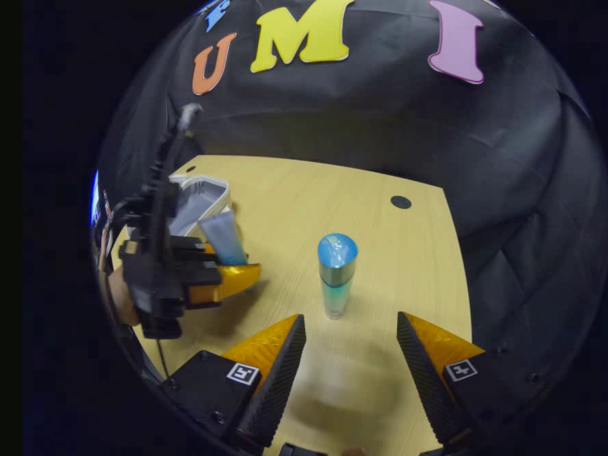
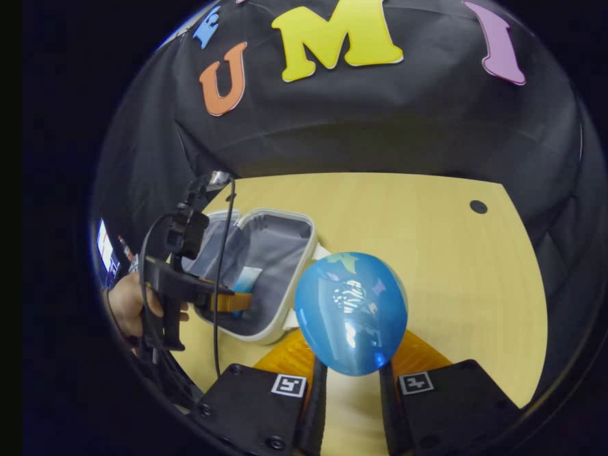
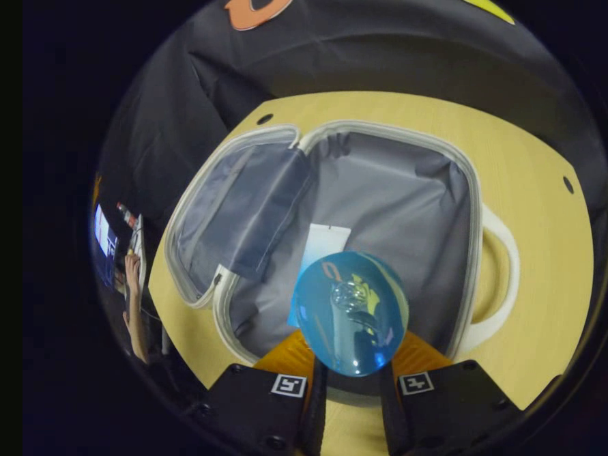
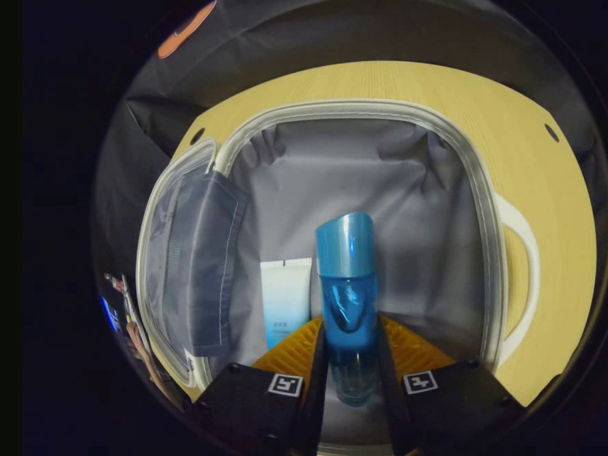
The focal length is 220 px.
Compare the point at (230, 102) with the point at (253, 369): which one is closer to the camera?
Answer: point at (253, 369)
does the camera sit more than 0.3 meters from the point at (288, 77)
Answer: Yep.
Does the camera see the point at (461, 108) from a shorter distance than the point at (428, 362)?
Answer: Nope.
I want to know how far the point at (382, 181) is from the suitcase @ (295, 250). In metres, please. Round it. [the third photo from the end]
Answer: 0.36
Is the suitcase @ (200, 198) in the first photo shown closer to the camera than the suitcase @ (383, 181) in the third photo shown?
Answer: Nope.
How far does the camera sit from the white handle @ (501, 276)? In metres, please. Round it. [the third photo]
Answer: 0.20
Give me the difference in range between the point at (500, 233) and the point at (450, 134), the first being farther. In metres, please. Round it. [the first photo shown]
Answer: 0.15
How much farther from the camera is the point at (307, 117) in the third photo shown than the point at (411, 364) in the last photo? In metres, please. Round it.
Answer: 0.43
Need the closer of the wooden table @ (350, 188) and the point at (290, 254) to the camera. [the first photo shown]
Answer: point at (290, 254)
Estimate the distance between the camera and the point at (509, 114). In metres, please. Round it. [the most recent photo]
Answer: 0.22
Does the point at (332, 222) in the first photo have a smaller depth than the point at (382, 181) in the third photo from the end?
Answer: Yep.
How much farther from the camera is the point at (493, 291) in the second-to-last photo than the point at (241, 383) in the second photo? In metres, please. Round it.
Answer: 0.14
